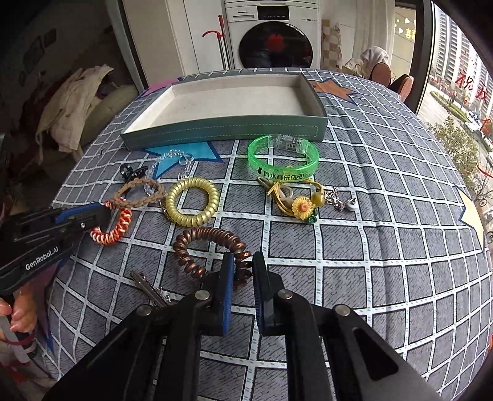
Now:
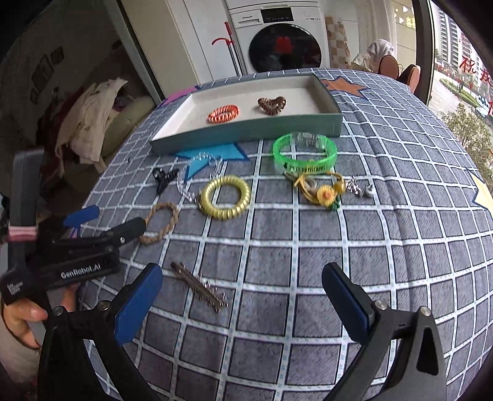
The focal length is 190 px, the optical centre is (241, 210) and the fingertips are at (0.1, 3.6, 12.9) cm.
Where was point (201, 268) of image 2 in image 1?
[162, 279]
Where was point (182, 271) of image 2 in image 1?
[142, 281]
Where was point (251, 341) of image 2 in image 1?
[213, 361]
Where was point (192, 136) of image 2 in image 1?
[165, 131]
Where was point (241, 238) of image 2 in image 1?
[205, 250]
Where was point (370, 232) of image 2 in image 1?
[348, 251]
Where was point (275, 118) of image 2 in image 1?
[254, 117]
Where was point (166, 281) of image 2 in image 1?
[127, 290]
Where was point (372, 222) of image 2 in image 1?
[351, 240]
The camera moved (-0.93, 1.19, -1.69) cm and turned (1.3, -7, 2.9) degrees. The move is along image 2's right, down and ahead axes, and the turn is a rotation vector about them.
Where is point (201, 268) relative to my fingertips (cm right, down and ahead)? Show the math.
Same point in image 1: (162, 279)
Lens distortion: too large to triangulate
Depth ≈ 16.3 cm
Right of the camera ≈ -3.6 cm
Down from the camera ≈ 5.2 cm
Offset = (right, down, depth) - fingertips = (-3.6, 5.2, 16.3) - (0.1, 3.6, 12.9) = (-3.7, 1.6, 3.4) cm
Between the fingers? no
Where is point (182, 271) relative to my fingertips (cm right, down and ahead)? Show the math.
Same point in image 1: (142, 281)
Lens distortion: too large to triangulate
Depth ≈ 15.4 cm
Right of the camera ≈ -5.1 cm
Down from the camera ≈ 5.3 cm
Offset = (right, down, depth) - fingertips = (-5.1, 5.3, 15.4) - (0.1, 3.6, 12.9) = (-5.2, 1.7, 2.5) cm
Between the fingers? no
